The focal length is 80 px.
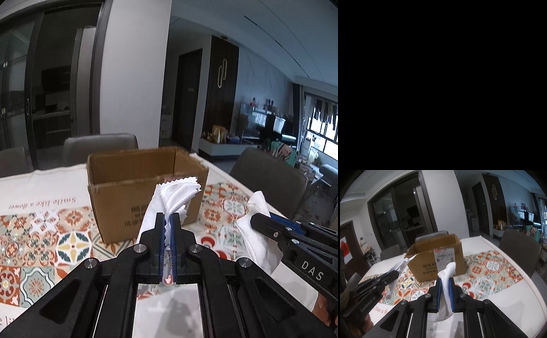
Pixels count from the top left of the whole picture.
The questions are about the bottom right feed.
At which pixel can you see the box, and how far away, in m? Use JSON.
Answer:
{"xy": [430, 264], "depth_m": 0.306}

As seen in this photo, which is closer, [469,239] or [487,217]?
[469,239]

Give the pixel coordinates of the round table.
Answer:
(521, 299)

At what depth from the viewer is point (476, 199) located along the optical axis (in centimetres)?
243.1

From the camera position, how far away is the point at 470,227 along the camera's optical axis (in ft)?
10.529

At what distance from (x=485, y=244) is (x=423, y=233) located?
3147 millimetres

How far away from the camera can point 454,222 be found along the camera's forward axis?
1354mm

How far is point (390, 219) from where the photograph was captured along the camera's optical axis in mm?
1317

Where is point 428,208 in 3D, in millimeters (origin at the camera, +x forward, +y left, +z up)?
(1201, 289, 908)

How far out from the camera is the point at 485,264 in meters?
0.363

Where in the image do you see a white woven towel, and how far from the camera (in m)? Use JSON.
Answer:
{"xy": [447, 273], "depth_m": 0.115}

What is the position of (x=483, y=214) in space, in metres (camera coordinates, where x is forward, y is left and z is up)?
(2.429, -1.476, 1.696)

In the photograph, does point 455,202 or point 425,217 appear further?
point 425,217

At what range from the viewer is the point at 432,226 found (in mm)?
1394

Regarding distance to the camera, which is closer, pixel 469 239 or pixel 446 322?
pixel 446 322

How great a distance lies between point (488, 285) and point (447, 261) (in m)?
0.186

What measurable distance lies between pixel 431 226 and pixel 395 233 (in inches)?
34.60

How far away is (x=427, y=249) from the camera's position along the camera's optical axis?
0.423m

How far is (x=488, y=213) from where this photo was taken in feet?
6.681

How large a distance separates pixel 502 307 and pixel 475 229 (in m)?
3.596
